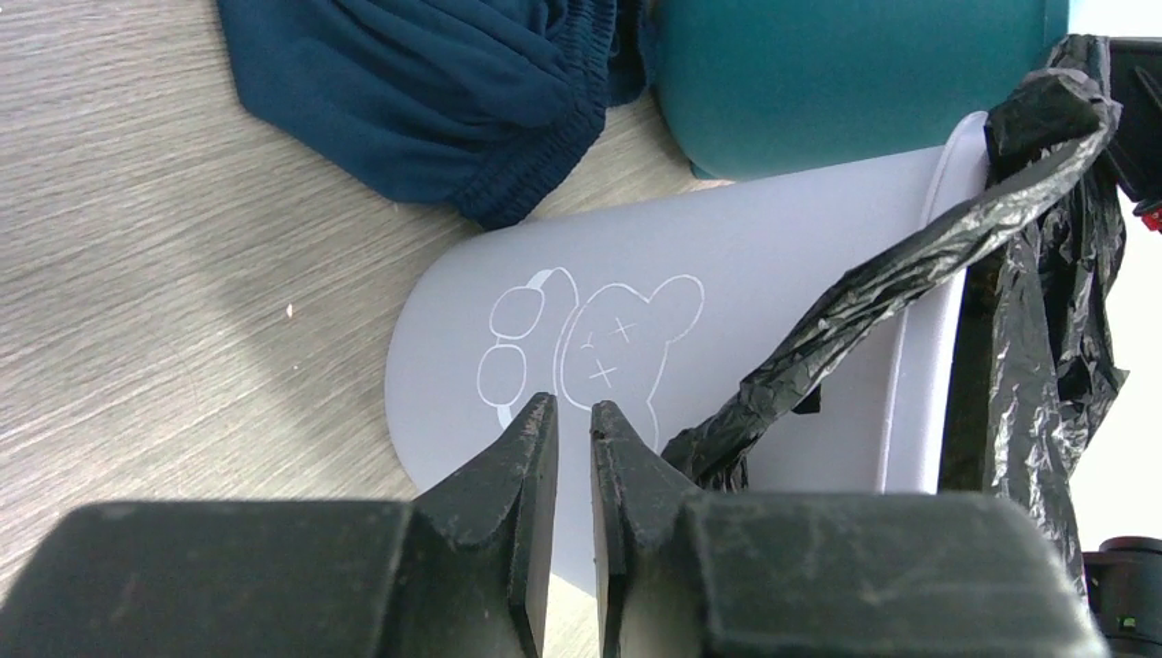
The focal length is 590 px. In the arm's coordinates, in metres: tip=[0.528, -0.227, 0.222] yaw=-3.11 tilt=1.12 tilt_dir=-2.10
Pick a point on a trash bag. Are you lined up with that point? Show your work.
Trash bag: at (1058, 181)
Spot straight below the gripper: (268, 368)
Error right in the image ≈ 0.088 m
Error up in the image ≈ 0.057 m
Image right, in the arm's axes = (cos(yaw), sin(yaw)) = (cos(-3.11), sin(-3.11)) = (-1.000, -0.032)
Image up, in the arm's axes = (-sin(yaw), cos(yaw)) = (0.032, -1.000)
Move = error right * image right + error up * image up = 0.088 * (-1.000, -0.032) + 0.057 * (0.032, -1.000) = (-0.086, -0.060) m
New position = tip + move = (0.528, -0.227) + (-0.086, -0.060) = (0.442, -0.287) m
Distance to move = sqrt((-0.086)^2 + (-0.060)^2) = 0.105 m
Lined up (within 0.02 m)? 0.105 >= 0.02, so no
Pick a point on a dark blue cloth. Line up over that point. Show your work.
Dark blue cloth: at (450, 95)
Spot straight below the gripper: (268, 368)
Error right in the image ≈ 0.066 m
Error up in the image ≈ 0.135 m
Image right, in the arm's axes = (cos(yaw), sin(yaw)) = (cos(-3.11), sin(-3.11)) = (-1.000, -0.032)
Image up, in the arm's axes = (-sin(yaw), cos(yaw)) = (0.032, -1.000)
Move = error right * image right + error up * image up = 0.066 * (-1.000, -0.032) + 0.135 * (0.032, -1.000) = (-0.062, -0.137) m
New position = tip + move = (0.528, -0.227) + (-0.062, -0.137) = (0.466, -0.364) m
Distance to move = sqrt((-0.062)^2 + (-0.137)^2) = 0.150 m
Already lined up (within 0.02 m)? 0.150 >= 0.02, so no
